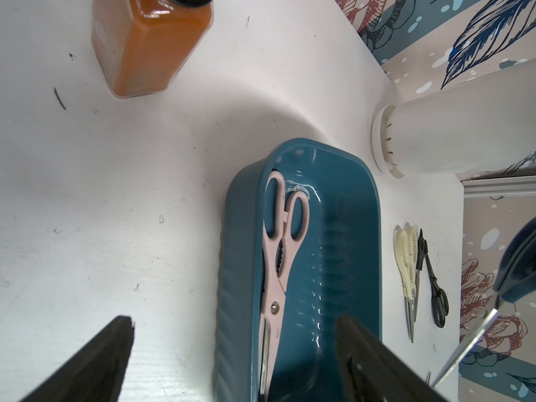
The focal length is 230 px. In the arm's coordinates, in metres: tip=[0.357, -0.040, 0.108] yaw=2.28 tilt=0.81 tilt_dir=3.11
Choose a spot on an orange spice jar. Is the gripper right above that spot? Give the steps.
Orange spice jar: at (145, 34)
Going straight down, the gripper lands at: (162, 276)
Offset right in the image: about -0.035 m
Offset up in the image: about 0.119 m
Image right, in the arm's axes = (cos(yaw), sin(yaw)) = (cos(2.28), sin(2.28)) = (-0.651, 0.759)
Image up, in the arm's axes = (-sin(yaw), cos(yaw)) = (-0.759, -0.651)
Move = offset right * image right + offset up * image up = -0.035 * (-0.651, 0.759) + 0.119 * (-0.759, -0.651) = (-0.068, -0.104) m
Target = tip + move = (0.357, -0.040) + (-0.068, -0.104) = (0.289, -0.144) m
Length of the move = sqrt((-0.068)^2 + (-0.104)^2) = 0.124 m
Lined up (within 0.02 m)? 0.124 >= 0.02, so no
